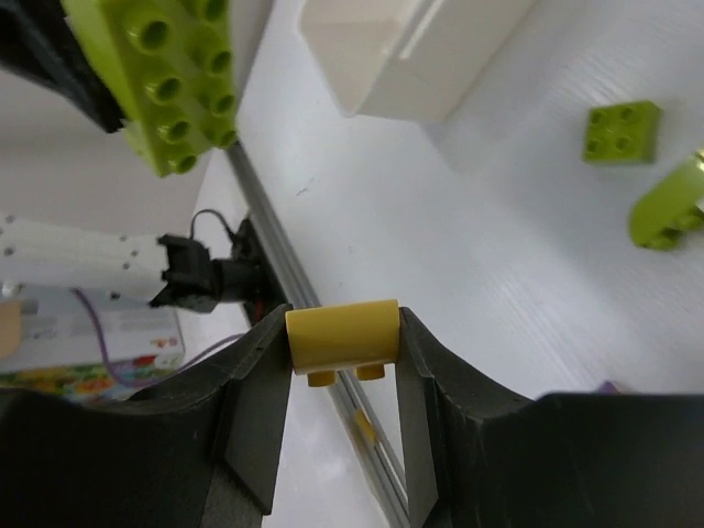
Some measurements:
- Between point 666,282 and point 572,73, which is at greater depth? Use a full sentence.
- Of point 666,282 and point 572,73, the camera is farther from point 572,73.
- Between point 398,310 and point 572,176, which is at greater depth? Use a full sentence.
- Of point 398,310 and point 572,176, the camera is farther from point 572,176.
- Between point 35,76 and point 502,233, which is at greater depth? Use a full sentence.
- Of point 35,76 and point 502,233, the camera is farther from point 502,233.
- What is the distance between the camera and point 246,308? Use a full sentence.
- Point 246,308 has a depth from the camera of 639 millimeters.
